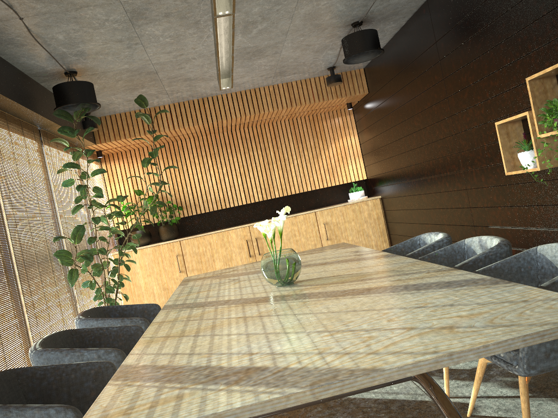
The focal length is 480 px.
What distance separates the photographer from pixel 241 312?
280cm

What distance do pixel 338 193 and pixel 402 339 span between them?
793 centimetres

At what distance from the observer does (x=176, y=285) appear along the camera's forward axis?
8.45 meters

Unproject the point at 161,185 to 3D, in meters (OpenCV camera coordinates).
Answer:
(-1.55, -0.31, 6.37)

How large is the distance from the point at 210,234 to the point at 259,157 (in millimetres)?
1806

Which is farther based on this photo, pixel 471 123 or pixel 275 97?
pixel 275 97

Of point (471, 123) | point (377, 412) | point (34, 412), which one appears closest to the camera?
point (34, 412)

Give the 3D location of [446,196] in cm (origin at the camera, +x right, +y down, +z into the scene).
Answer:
(215, -16, 623)

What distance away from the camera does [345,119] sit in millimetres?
9415

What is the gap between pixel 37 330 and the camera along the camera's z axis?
4.87m

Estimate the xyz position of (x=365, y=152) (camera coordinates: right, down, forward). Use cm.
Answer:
(165, -108, 921)

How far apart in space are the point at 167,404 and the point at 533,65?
4021 millimetres

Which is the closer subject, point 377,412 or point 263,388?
point 263,388

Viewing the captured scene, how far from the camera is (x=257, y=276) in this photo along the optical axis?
4.14m

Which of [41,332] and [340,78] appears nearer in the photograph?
[41,332]

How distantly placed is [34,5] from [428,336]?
3974mm

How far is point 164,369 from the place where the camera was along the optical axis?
6.48 ft

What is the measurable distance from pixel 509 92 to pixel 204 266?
5691mm

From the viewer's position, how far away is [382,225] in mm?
8840

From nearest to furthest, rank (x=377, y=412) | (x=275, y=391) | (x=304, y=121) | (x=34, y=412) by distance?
(x=275, y=391) → (x=34, y=412) → (x=377, y=412) → (x=304, y=121)

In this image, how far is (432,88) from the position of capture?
5.98 m

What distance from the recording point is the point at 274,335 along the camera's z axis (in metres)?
2.15

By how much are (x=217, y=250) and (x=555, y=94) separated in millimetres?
5953
